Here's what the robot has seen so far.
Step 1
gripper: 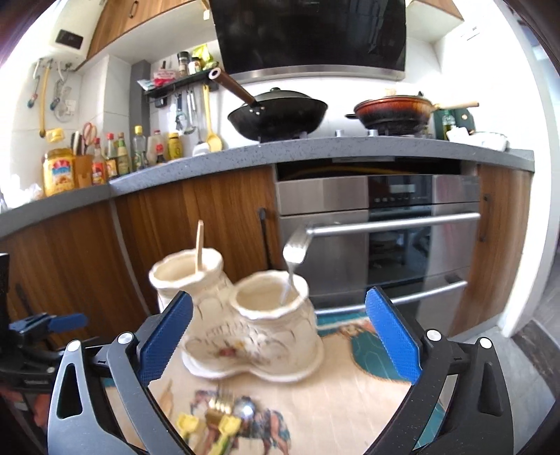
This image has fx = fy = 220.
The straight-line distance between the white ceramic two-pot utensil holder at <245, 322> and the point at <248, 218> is 31.3 centimeters.
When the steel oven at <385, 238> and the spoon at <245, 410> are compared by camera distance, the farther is the steel oven.
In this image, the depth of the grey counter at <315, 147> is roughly 40.0 centimeters.
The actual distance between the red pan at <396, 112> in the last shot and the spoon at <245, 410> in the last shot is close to 81.2 centimeters.
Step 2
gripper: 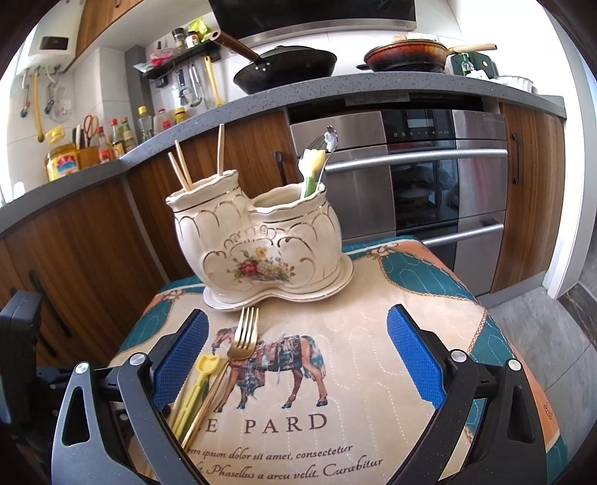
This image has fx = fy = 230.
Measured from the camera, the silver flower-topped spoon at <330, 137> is 21.6 centimeters away.
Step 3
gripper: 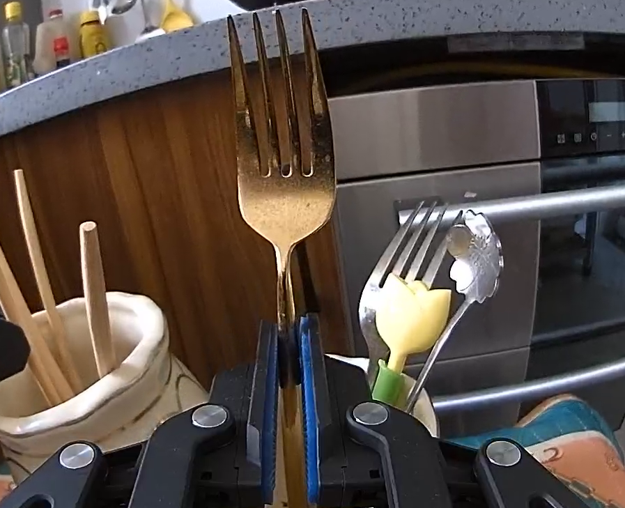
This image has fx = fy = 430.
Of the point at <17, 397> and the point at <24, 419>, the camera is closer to the point at <24, 419>.
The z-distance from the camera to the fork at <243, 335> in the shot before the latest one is 22.0 centimeters.
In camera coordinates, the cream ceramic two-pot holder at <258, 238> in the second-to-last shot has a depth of 21.1 centimeters.
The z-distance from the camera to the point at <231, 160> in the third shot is 37.9 centimeters.
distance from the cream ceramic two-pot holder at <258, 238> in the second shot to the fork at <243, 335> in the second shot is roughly 10.2 centimeters
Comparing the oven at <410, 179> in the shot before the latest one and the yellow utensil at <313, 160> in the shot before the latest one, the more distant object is the oven.
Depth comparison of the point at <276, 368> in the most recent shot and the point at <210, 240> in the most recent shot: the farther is the point at <210, 240> in the most recent shot.
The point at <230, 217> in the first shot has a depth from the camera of 48.0 centimeters.
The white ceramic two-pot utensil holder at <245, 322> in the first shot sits 18.9 centimeters from the camera.
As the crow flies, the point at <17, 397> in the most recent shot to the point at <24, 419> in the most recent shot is 4.2 centimeters.
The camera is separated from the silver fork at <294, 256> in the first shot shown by 23.1 centimeters.
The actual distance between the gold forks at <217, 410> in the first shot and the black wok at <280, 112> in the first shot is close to 68.8 centimeters.
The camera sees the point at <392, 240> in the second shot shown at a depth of 32.4 centimeters.
